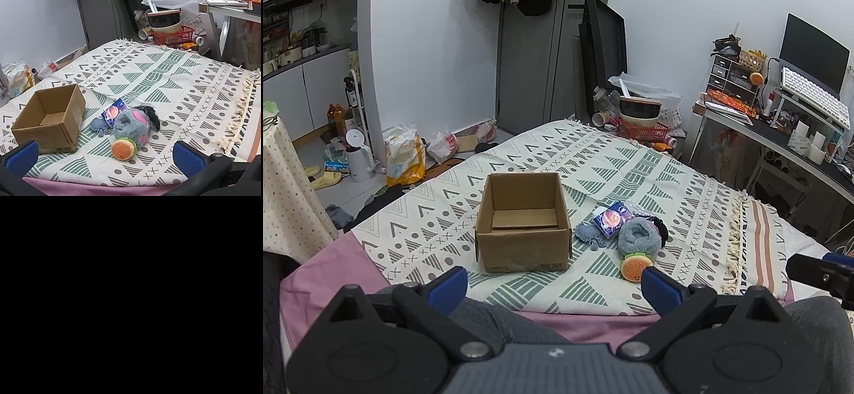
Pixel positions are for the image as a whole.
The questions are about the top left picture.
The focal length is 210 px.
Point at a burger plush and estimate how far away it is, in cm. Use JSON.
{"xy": [123, 149], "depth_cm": 46.3}
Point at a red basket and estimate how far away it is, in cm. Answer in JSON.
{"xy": [173, 35], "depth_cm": 91.5}
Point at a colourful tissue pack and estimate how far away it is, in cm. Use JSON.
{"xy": [113, 112], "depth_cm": 56.6}
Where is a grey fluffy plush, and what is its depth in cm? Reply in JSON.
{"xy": [131, 125], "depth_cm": 48.2}
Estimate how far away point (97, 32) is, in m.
1.994
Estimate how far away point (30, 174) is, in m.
0.474
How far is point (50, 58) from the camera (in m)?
1.912
